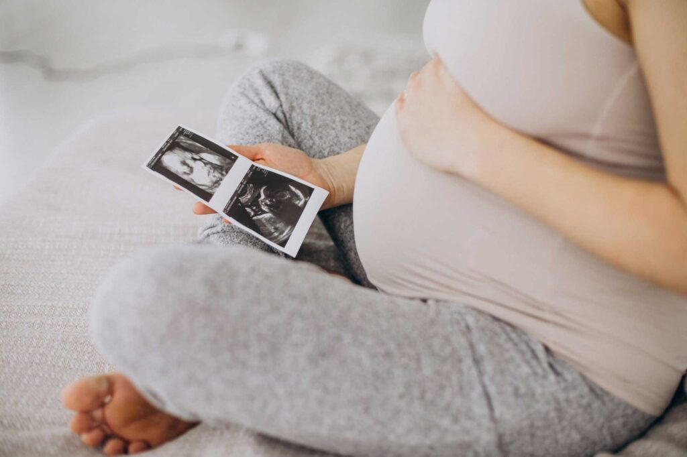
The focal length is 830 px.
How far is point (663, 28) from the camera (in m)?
0.583
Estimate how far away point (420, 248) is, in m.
0.714
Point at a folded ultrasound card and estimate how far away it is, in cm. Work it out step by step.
Pixel: (239, 188)
Edges: (160, 147), (310, 225)
Size in the image = √((310 − 160)² + (225 − 147)²) = 169 px
Physical size ≈ 17.0 cm
Depth = focal length × physical size ÷ size in the image = 830 × 17.0 ÷ 169 = 83.5 cm
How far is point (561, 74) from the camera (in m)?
0.637
